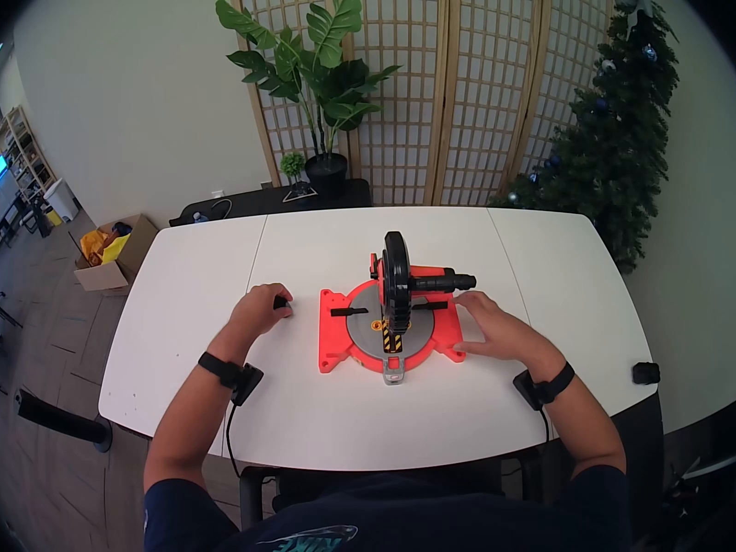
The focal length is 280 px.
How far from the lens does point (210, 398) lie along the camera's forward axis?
0.31 metres

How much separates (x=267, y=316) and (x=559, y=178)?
107.6cm

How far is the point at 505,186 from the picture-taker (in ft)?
4.34

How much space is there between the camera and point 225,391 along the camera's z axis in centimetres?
33.7

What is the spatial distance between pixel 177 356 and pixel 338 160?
37.12 inches

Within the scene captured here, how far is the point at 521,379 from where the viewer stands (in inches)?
15.01

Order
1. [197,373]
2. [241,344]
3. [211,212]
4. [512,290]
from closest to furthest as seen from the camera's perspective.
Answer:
[197,373], [241,344], [512,290], [211,212]

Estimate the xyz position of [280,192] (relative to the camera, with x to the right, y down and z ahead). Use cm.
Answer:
(-43.6, -41.8, 132.1)

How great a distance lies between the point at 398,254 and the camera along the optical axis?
34.7 cm

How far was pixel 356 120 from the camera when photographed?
1.05 m

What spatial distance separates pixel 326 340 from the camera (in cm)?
47.1

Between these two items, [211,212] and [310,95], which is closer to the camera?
[310,95]

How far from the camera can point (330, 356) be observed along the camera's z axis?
18.01 inches

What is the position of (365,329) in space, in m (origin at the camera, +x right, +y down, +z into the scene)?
(-0.005, 0.091, 0.474)

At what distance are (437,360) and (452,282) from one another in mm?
220

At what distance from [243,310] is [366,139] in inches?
40.10

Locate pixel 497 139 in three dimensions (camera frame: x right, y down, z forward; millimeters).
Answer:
(627, -656, 1139)

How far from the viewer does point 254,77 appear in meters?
0.68

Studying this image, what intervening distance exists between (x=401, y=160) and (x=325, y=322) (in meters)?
0.99

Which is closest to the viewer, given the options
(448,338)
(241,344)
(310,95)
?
(241,344)

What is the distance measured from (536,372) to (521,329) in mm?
70

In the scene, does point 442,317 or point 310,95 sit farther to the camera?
point 310,95

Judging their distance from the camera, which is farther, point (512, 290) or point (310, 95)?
point (310, 95)
